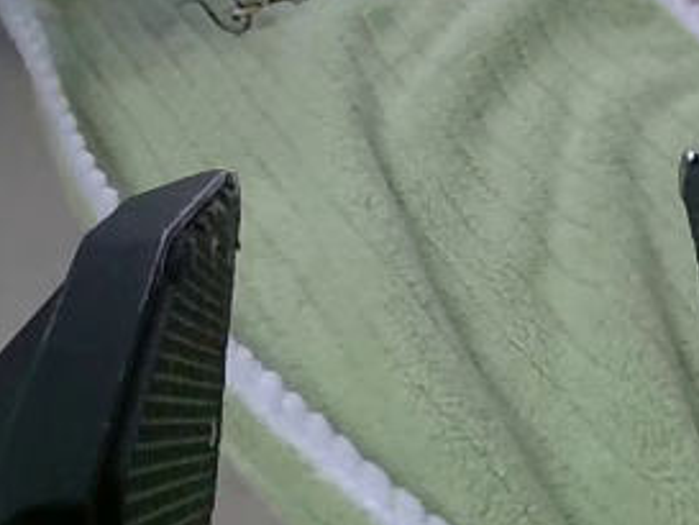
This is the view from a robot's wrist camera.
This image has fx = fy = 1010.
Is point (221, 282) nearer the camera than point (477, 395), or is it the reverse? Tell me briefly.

Point (221, 282).

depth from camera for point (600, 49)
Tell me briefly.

About 313 millimetres.

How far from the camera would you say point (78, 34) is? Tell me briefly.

Close to 372 millimetres.

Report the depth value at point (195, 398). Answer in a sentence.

The depth is 81 millimetres.

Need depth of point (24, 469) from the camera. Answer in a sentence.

Its depth is about 62 millimetres.

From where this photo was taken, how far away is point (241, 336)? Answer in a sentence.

It's roughly 262 millimetres from the lens.

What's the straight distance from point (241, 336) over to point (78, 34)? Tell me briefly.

Around 168 millimetres.

